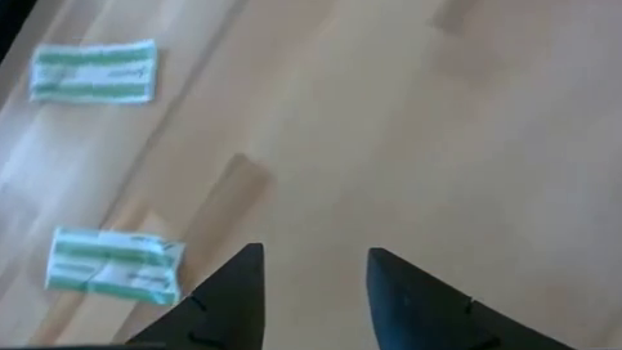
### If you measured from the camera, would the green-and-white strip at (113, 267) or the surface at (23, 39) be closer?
The green-and-white strip at (113, 267).

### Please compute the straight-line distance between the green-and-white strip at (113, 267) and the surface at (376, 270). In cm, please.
About 17.3 centimetres.

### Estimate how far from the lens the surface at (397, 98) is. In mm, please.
About 188 millimetres.

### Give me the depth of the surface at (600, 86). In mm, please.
About 167 millimetres.

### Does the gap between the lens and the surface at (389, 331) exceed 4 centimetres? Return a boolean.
True

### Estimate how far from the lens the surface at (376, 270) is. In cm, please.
About 9.7 centimetres.

